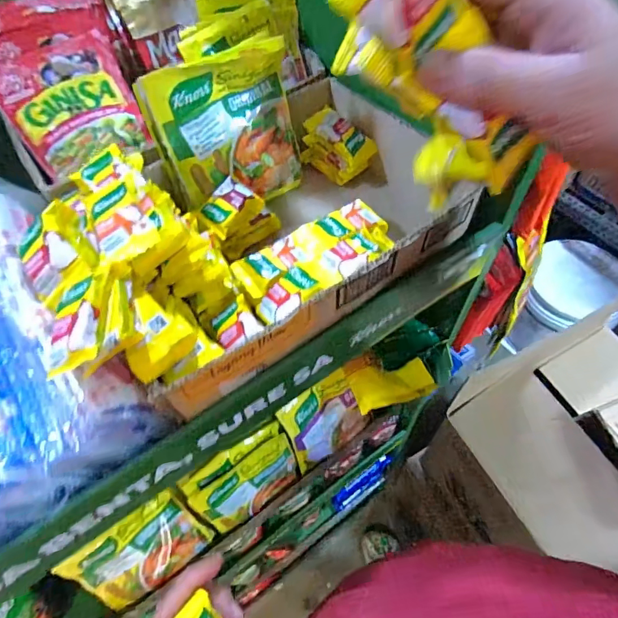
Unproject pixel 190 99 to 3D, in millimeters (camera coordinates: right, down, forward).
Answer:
(-87, -155, 320)

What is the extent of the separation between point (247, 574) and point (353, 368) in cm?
68.6

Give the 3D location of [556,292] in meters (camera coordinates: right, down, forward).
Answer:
(0.661, -0.045, 1.167)

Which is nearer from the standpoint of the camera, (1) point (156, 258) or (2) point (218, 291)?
(1) point (156, 258)

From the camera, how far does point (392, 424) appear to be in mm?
766

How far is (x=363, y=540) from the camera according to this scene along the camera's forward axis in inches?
48.13

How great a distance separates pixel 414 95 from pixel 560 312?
117.3 centimetres

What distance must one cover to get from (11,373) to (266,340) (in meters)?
0.15

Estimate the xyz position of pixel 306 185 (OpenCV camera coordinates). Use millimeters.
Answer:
(-2, -119, 420)

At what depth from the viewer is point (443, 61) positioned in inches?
7.06

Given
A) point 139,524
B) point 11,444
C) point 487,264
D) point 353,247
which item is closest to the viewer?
point 11,444

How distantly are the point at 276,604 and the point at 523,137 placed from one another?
1289 mm

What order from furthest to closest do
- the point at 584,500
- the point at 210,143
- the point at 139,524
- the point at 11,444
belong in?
the point at 584,500 > the point at 139,524 > the point at 210,143 > the point at 11,444

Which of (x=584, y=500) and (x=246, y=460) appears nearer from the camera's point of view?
(x=246, y=460)

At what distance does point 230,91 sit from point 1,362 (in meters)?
0.24

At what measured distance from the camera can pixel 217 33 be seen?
373 millimetres

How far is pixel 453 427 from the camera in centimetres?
78.3

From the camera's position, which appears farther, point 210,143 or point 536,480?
point 536,480

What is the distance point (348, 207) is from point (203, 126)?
0.13 metres

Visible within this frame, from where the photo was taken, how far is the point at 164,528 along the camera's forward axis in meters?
0.46

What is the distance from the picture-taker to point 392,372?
0.48 metres

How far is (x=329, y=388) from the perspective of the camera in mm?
498

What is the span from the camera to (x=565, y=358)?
0.82 meters
